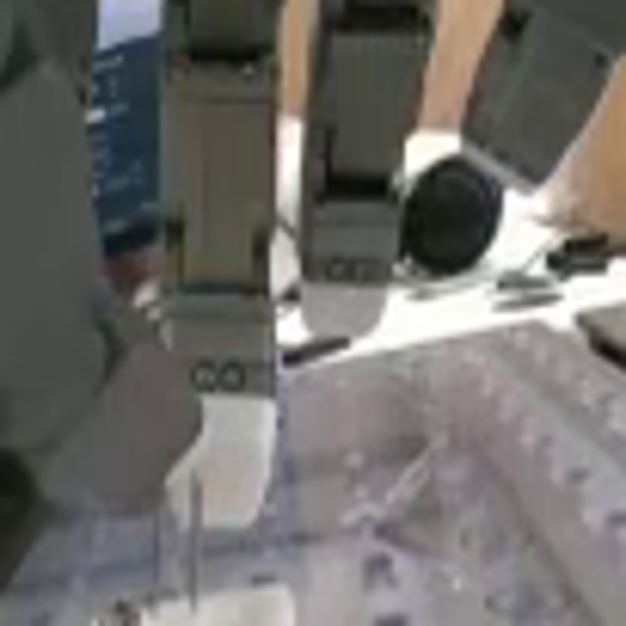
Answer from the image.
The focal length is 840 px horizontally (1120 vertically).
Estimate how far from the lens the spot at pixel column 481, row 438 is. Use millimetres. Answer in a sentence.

Seen from the camera, the spot at pixel column 481, row 438 lies at a depth of 240 millimetres.

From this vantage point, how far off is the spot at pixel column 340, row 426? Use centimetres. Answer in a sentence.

The z-distance from the camera to the spot at pixel column 340, row 426 is 27.5 centimetres.

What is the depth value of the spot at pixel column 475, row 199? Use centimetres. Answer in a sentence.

Seen from the camera, the spot at pixel column 475, row 199 lies at a depth of 93.0 centimetres.

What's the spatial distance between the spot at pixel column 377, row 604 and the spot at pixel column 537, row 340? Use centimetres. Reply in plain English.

Straight-line distance, the spot at pixel column 377, row 604 to the spot at pixel column 537, row 340: 17.7 centimetres.

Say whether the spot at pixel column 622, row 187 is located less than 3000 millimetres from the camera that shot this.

yes

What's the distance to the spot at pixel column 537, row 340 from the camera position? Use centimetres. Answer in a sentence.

From the lens, the spot at pixel column 537, row 340 is about 32.3 centimetres away.

